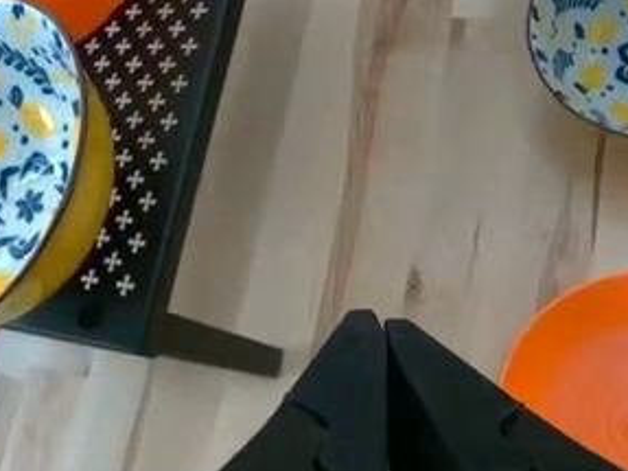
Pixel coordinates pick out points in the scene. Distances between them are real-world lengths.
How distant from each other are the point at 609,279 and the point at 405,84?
0.163m

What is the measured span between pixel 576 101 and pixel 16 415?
35.5 cm

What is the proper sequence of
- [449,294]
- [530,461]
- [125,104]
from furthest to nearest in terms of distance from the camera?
[449,294]
[125,104]
[530,461]

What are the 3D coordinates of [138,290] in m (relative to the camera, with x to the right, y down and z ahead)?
(-0.063, 0.020, 0.256)

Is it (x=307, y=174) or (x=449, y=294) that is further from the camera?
(x=307, y=174)

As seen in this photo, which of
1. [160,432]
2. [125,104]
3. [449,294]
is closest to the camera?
[125,104]

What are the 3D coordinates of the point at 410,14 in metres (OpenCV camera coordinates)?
(0.056, -0.128, 0.406)

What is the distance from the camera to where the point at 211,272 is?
404 millimetres

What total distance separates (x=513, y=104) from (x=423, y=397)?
0.319 meters

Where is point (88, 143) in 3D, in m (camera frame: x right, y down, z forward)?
(-0.067, -0.028, 0.213)

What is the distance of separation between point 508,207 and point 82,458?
271mm

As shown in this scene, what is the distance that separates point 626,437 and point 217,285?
8.68 inches

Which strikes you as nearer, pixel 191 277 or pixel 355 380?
pixel 355 380

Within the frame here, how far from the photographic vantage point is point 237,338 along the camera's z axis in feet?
1.054

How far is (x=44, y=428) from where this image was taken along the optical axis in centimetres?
41.3

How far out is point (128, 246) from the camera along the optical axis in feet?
0.861

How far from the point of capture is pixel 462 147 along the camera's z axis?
37.4 cm

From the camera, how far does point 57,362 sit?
1.383 feet

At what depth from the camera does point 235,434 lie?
373 mm

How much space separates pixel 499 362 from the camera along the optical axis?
1.110 ft

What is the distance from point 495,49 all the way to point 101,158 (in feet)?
0.793

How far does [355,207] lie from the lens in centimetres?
38.5
